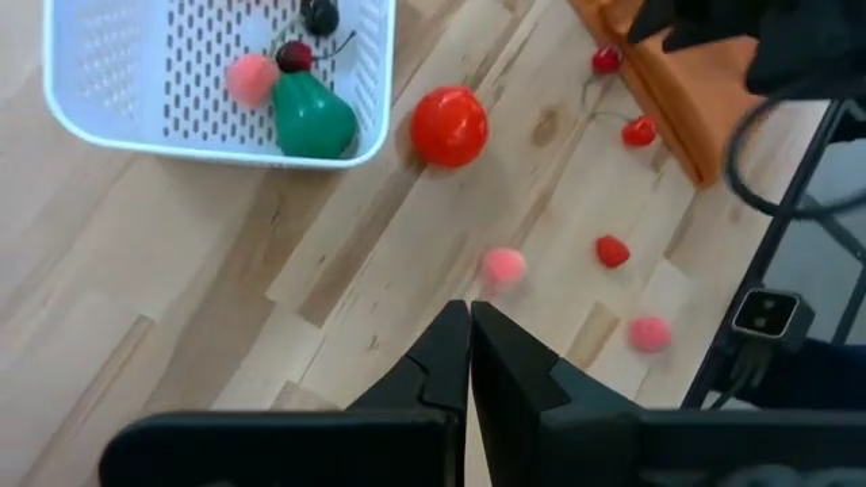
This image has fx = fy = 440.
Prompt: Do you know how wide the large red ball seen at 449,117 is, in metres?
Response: Approximately 0.051 m.

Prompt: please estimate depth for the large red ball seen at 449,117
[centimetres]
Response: It's about 28.9 cm away.

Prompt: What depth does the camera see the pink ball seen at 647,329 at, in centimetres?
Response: Approximately 36.8 cm.

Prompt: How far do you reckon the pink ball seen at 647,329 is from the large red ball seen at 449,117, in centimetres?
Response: It's about 24.3 cm.

